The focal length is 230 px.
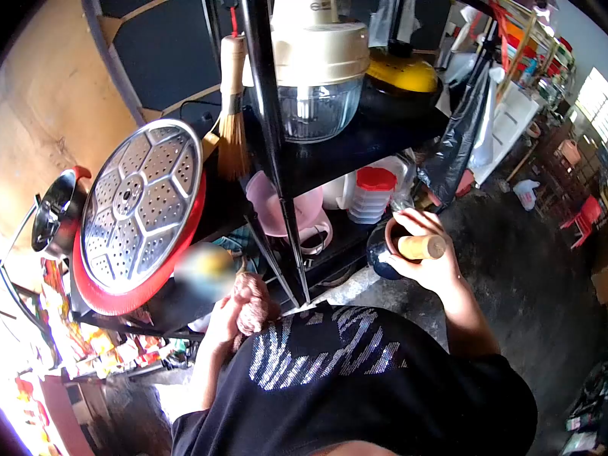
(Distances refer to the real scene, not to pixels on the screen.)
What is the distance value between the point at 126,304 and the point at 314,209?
19.20 inches

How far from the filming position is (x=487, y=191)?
5.562 ft

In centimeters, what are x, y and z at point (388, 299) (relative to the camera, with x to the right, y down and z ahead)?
(54.8, 46.3, 140.3)

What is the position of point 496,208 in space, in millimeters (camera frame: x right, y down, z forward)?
(1802, -202, 1645)

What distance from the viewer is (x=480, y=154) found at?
1.397 ft

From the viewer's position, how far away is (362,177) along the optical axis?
62.0cm

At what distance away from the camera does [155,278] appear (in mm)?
247

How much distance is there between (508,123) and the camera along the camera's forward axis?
1.15 m

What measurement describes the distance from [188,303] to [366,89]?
0.75m

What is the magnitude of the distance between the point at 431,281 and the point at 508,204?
2.32 meters

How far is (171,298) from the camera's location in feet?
2.18

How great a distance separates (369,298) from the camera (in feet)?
4.57

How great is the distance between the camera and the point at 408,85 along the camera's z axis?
35.6cm

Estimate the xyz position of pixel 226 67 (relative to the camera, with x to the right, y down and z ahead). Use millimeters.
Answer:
(-98, -196, 225)

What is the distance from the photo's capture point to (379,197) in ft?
2.18

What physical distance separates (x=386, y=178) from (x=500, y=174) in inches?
76.72
